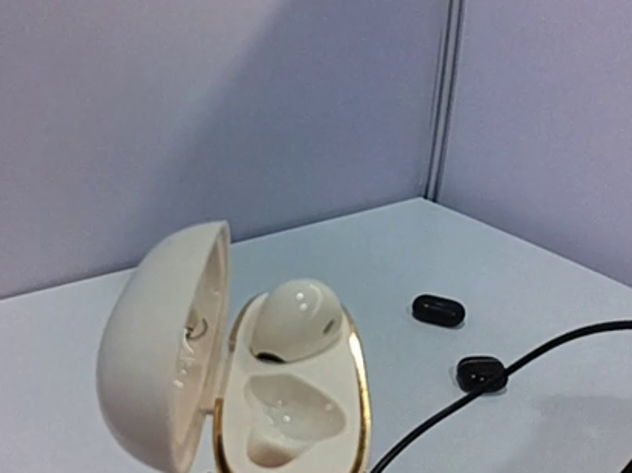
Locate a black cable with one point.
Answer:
(564, 340)

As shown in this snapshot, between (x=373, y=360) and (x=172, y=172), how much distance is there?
0.36 meters

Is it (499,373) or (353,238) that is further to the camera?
(353,238)

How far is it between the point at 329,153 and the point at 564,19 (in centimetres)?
48.8

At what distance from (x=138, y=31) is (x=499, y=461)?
60.9 cm

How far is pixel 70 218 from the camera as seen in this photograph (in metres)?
0.61

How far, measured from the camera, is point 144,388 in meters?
0.07

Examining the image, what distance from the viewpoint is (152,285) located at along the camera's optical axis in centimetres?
7.6

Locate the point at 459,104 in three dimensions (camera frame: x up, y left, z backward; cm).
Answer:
(26.6, -29.3, -102.2)

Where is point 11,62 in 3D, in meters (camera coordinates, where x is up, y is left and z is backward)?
(0.191, 0.332, -0.490)

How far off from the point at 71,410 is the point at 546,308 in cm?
60.8

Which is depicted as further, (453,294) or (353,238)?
(353,238)

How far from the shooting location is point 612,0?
73.1 centimetres

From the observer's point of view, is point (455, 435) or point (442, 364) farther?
point (442, 364)

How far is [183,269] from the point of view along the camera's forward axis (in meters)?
0.08

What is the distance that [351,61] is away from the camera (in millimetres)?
837

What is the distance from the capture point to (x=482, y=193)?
1026mm

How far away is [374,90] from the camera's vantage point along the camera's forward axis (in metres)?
0.90
